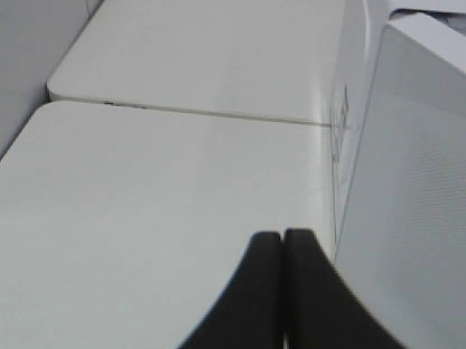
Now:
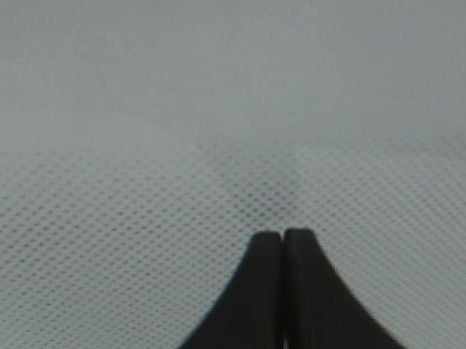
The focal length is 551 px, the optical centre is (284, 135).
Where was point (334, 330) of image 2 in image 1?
on the gripper
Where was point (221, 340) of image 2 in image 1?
on the gripper
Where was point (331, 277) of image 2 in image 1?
on the gripper
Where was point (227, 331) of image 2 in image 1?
on the gripper
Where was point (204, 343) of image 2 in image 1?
on the gripper
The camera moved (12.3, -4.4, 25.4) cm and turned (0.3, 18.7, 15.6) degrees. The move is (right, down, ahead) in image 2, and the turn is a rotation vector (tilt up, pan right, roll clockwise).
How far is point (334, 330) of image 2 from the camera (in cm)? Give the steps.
In image 1: it moves with the camera, so can't triangulate
Estimated depth: about 7.9 cm
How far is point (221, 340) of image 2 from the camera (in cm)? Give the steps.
In image 1: it moves with the camera, so can't triangulate
Estimated depth: about 7.8 cm
